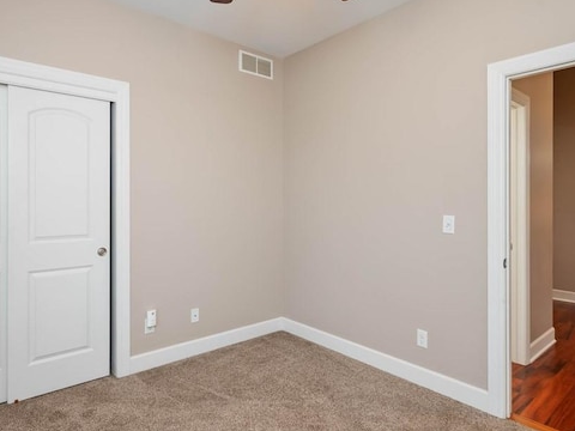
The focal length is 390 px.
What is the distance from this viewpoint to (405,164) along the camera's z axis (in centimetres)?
286

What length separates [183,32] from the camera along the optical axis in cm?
311

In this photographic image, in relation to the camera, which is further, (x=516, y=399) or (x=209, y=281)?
(x=209, y=281)

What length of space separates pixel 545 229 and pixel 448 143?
1.63 m

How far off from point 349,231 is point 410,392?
1270mm

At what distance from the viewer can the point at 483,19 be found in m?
2.42

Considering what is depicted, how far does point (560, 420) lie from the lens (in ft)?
7.73

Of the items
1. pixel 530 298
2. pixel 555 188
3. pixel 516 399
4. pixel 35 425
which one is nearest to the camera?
pixel 35 425

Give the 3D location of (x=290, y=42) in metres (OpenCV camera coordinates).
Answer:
(0.02, -1.56, 3.46)

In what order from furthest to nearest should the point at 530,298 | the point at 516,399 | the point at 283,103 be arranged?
the point at 283,103 > the point at 530,298 > the point at 516,399

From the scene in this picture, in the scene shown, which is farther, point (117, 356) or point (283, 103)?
point (283, 103)

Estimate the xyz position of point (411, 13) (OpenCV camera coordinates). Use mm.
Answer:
(887, -1449, 2779)

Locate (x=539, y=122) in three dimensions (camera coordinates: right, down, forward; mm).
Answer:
(2171, -802, 3386)

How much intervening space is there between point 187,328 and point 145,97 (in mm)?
1890

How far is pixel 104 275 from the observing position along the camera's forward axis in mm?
2817

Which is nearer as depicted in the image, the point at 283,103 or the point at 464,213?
the point at 464,213

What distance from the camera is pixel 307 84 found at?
3598 mm

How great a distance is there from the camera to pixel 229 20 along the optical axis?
9.92 ft

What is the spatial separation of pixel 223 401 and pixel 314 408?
59cm

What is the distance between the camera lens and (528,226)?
3.16m

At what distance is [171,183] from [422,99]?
1992 mm

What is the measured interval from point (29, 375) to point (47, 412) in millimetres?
312

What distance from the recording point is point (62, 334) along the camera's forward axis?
2620mm
